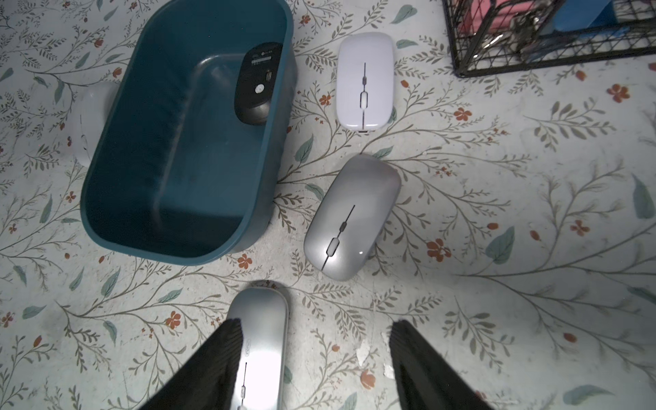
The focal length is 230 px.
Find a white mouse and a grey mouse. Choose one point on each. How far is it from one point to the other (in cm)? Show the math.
White mouse: at (365, 58), depth ≈ 23.2 cm
Grey mouse: at (358, 201), depth ≈ 19.8 cm
Difference in the image plane ≈ 13.5 cm
Depth difference = 23.2 - 19.8 = 3.4 cm
Distance = sqrt(difference in the image plane^2 + depth difference^2) = sqrt(13.5^2 + 3.4^2) = 13.9 cm
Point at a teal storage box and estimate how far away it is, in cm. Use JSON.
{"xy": [176, 201], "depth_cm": 25.4}
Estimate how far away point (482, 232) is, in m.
0.200
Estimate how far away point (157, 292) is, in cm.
23.7
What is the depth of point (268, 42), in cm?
25.0
